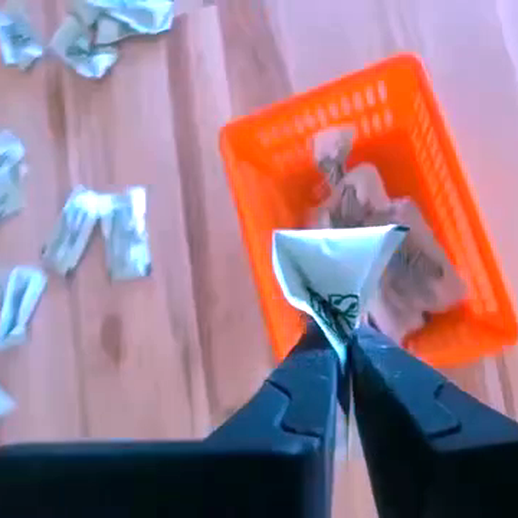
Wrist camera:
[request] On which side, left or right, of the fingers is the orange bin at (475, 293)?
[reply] right
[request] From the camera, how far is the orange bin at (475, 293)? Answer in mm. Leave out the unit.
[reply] 246
